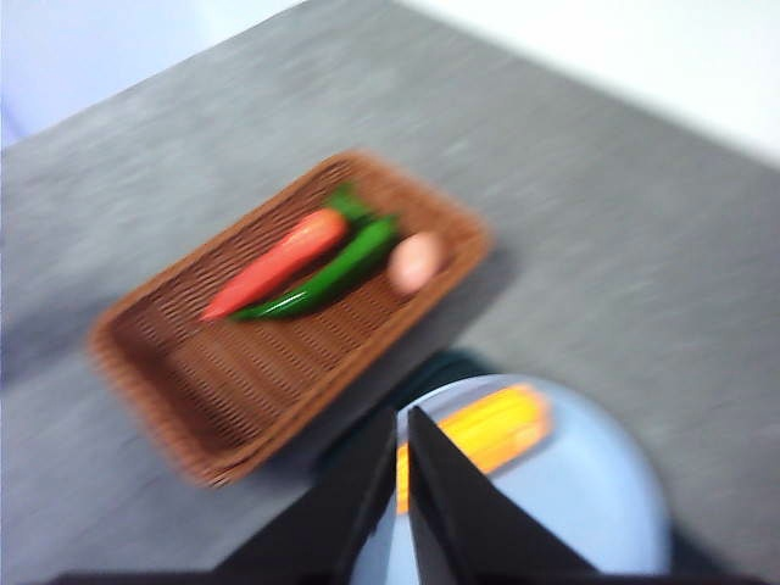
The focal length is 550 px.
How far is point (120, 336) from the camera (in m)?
0.438
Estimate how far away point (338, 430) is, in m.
0.426
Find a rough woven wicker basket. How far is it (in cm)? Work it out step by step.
Pixel: (223, 390)
Edges: (142, 418), (436, 192)
Size in pixels = √((436 - 142)² + (418 - 192)²) = 371 px
Actual size ≈ 29.4 cm
Depth = focal length × actual size / size in pixels = 550 × 29.4 / 371 = 43.6 cm
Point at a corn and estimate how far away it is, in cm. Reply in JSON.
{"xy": [507, 421], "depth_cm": 36.7}
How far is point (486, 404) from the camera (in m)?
0.377
